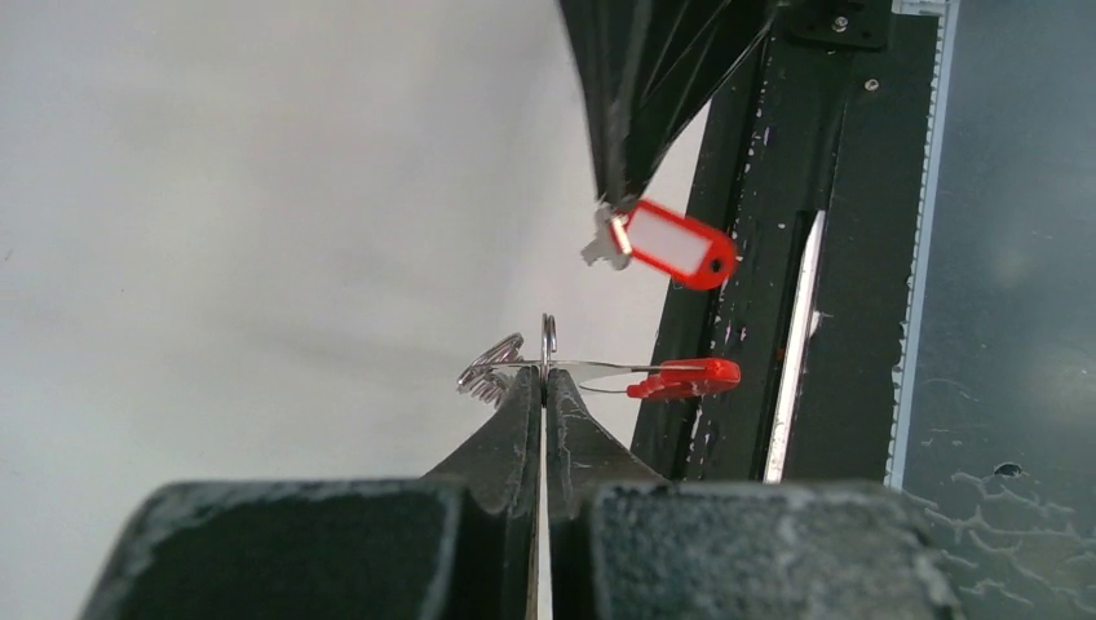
Question: Can I get the width of the red-tagged key near 686,248?
Answer: 22 millimeters

Question: What's the real length of the red-tagged key near 686,248, longest dimension?
Answer: 43 millimeters

Question: Compute the depth of the red-tagged key near 686,248 in camera coordinates.
Answer: 205 millimeters

